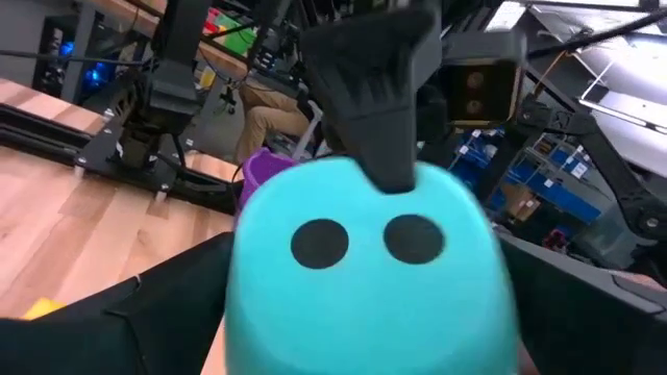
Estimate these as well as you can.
Q: From the camera, how far is pixel (433, 133)?
A: 21.5 cm
Q: Range to pixel (304, 193)?
A: 10.7 cm
Q: Camera distance of pixel (329, 310)?
A: 8.1 cm
Q: Give me the range from the camera to pixel (384, 276).
A: 8.6 cm
Q: In terms of distance from the camera, does pixel (472, 336) exceed pixel (67, 142)? Return a boolean.
A: False
Q: Depth of pixel (49, 69) from the viewer?
A: 187.9 cm
